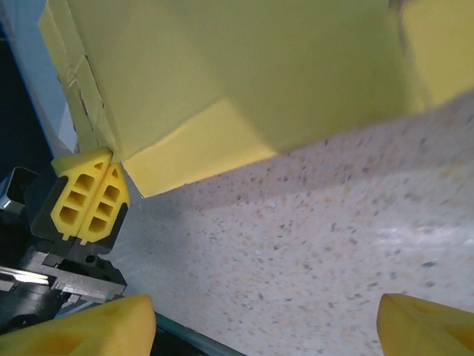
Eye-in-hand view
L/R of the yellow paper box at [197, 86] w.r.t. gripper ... left
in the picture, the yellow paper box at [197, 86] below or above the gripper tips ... above
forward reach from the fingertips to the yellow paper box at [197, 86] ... 7 cm
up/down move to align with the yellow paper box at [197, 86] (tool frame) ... up by 5 cm
